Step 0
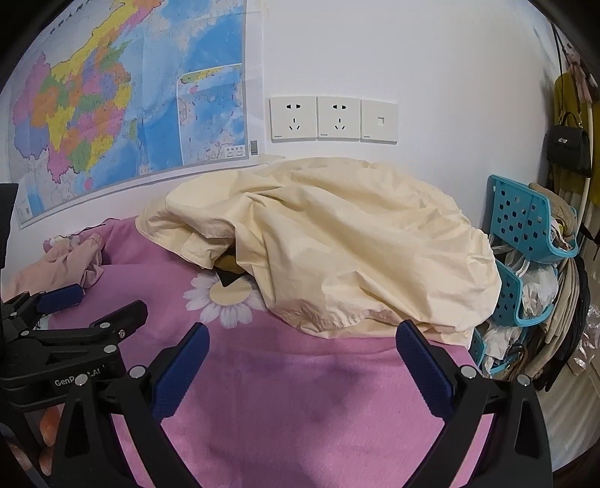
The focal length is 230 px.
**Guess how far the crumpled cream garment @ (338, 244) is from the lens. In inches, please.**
approx. 9.9 in

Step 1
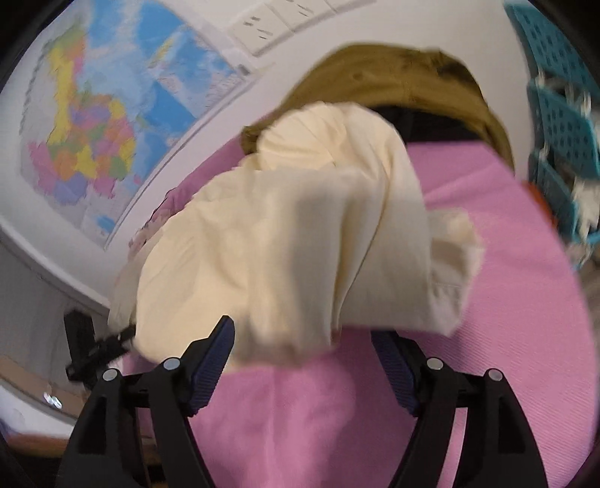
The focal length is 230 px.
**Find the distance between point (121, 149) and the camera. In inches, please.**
approx. 16.7 in

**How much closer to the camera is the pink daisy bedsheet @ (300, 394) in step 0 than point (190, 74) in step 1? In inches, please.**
5.1 in

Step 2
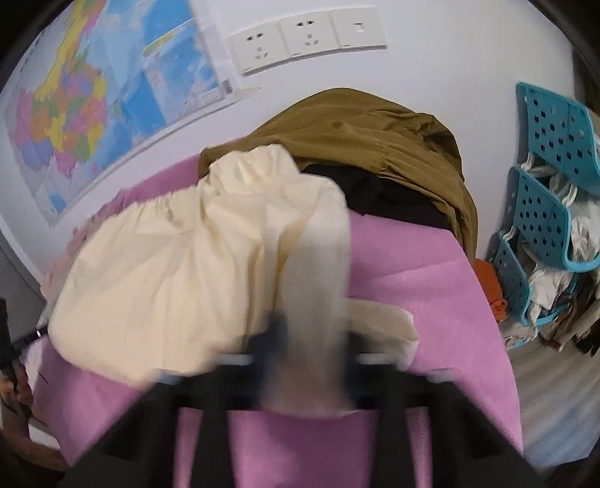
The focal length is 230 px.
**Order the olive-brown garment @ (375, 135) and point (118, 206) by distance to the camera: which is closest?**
the olive-brown garment @ (375, 135)

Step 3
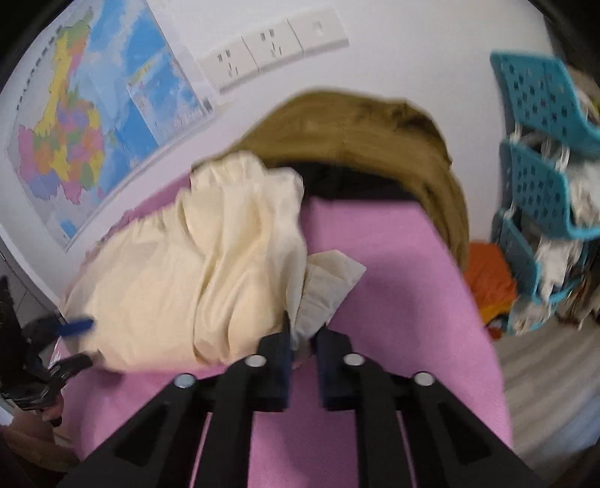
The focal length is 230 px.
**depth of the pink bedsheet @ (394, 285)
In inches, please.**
approx. 5.6 in

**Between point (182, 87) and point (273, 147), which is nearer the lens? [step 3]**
point (273, 147)

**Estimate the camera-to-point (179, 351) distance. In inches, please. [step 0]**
approx. 3.1 in

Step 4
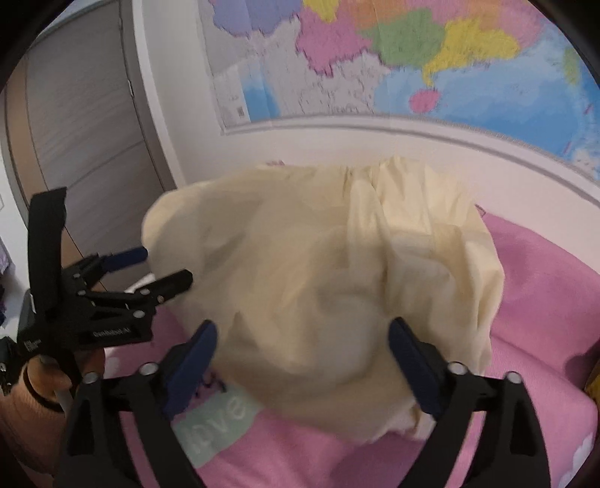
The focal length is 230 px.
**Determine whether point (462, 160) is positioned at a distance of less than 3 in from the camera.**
no

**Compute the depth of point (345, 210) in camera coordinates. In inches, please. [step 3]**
approx. 8.3 in

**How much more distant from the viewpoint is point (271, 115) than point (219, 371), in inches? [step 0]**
approx. 6.4 in

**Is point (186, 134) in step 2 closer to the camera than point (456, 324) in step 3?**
no

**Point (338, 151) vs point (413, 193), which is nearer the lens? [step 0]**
point (413, 193)

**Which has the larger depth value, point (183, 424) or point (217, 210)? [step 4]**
point (217, 210)

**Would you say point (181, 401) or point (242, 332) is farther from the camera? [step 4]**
point (242, 332)

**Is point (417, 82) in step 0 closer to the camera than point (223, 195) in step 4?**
no

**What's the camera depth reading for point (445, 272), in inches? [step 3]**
approx. 5.1 in

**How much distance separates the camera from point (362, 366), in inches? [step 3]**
approx. 2.9 in

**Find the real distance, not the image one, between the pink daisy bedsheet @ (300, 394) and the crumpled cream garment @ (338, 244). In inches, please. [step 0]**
approx. 6.3 in

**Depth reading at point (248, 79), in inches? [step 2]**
approx. 12.4 in

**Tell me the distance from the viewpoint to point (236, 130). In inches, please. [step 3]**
approx. 15.8 in

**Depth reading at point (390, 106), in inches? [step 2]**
approx. 12.0 in

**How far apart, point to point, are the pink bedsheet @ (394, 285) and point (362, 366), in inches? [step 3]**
approx. 3.2 in

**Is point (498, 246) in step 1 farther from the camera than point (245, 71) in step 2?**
no

